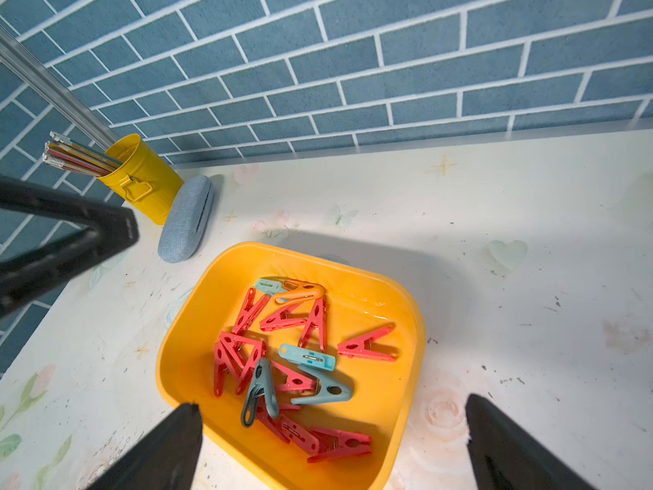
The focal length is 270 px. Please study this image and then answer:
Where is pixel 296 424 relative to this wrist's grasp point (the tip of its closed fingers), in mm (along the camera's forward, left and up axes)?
(152, 28, -99)

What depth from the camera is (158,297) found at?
1.391ft

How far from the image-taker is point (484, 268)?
11.10 inches

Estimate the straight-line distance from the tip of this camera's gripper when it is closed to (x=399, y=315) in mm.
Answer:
184

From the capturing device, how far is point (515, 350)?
236 millimetres

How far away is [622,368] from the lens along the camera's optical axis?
0.208 m

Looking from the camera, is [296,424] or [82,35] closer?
[296,424]

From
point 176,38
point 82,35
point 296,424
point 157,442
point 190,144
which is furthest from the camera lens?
point 190,144

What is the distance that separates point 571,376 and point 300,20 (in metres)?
0.440

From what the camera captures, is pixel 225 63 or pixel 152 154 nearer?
pixel 225 63

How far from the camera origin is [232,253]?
0.330 m

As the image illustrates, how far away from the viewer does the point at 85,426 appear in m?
0.346

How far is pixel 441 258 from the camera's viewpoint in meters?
0.303

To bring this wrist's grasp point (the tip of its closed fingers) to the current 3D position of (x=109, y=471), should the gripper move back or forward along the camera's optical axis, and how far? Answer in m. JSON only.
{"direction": "back", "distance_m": 0.029}

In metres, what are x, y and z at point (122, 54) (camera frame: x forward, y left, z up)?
(0.456, 0.333, 0.288)

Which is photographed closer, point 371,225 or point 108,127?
point 371,225

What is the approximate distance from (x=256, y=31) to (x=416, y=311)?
0.383 m

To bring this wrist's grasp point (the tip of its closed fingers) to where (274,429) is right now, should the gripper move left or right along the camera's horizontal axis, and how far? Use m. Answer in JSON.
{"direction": "left", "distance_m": 0.048}

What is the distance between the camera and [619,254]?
0.815ft

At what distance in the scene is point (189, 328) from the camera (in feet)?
1.019

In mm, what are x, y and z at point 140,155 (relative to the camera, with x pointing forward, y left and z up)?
(440, 296, 131)

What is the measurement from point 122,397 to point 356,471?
0.317 metres

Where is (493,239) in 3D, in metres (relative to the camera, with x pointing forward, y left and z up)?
(0.294, -0.178, 0.005)

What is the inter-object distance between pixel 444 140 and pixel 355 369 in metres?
0.322

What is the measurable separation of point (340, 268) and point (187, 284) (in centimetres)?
27.8

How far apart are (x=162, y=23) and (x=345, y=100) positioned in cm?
27.6

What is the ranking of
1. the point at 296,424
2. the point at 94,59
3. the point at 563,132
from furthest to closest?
the point at 94,59 → the point at 563,132 → the point at 296,424
